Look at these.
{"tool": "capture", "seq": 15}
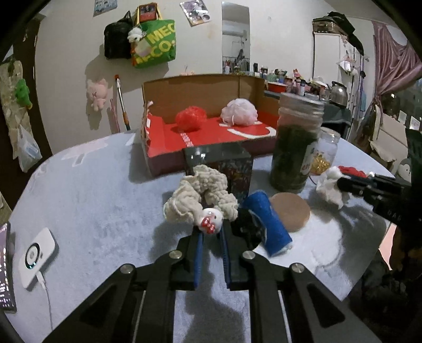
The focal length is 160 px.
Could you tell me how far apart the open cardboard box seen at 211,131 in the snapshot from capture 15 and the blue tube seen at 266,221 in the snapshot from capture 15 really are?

27.4 centimeters

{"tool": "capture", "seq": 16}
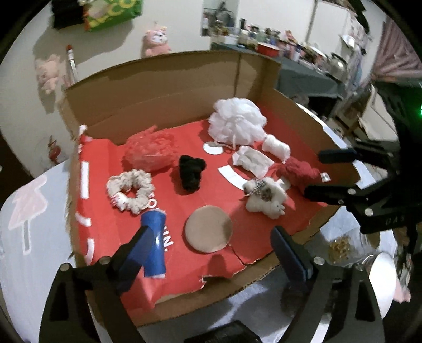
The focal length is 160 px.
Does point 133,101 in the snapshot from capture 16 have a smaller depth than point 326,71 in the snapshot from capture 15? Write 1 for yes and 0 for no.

1

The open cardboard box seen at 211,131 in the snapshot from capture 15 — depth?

36.7 centimeters

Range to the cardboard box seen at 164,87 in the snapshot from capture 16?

20.8 centimeters

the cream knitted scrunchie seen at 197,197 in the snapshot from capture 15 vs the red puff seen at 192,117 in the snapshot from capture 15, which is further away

the red puff

